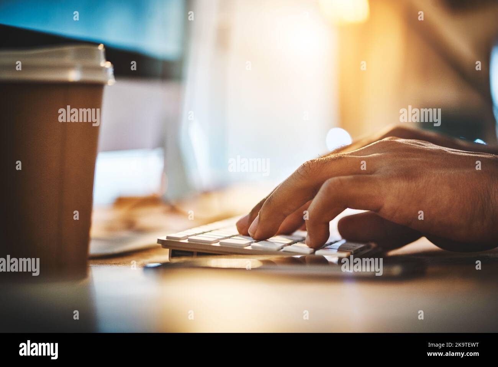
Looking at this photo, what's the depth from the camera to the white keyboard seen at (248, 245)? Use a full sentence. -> The camera is separated from the white keyboard seen at (248, 245) by 0.363 m.
